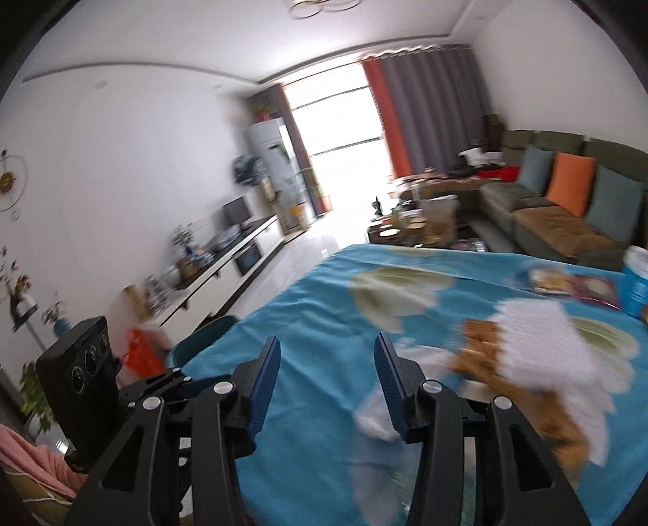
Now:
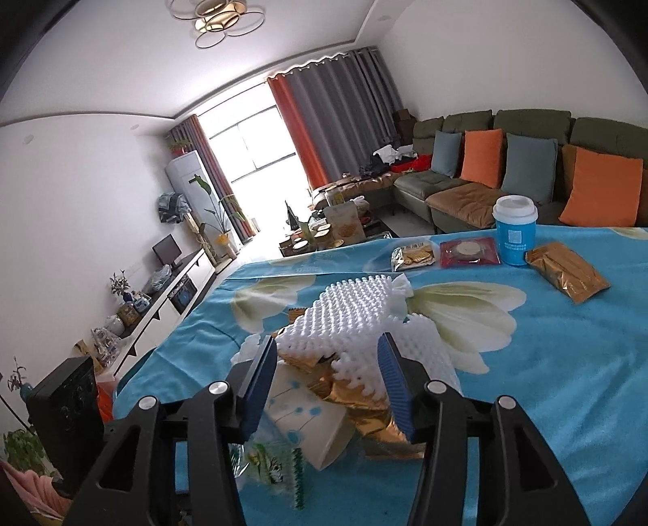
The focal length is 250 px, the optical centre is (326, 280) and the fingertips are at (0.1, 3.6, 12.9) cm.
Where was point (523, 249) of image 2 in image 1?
[640, 302]
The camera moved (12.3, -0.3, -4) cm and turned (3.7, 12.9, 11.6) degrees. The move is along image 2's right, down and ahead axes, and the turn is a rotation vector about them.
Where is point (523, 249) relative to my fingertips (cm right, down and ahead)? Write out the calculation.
Same point in image 1: (640, 302)
Lens distortion: too large to triangulate
Depth ≈ 22.7 cm
Right of the camera ≈ 23.5 cm
Down from the camera ≈ -3.7 cm
Offset = (right, down, depth) - fingertips = (23.5, -3.7, 22.7) - (0.1, 3.6, 12.9) = (23.4, -7.3, 9.8) cm
Between the fingers? no
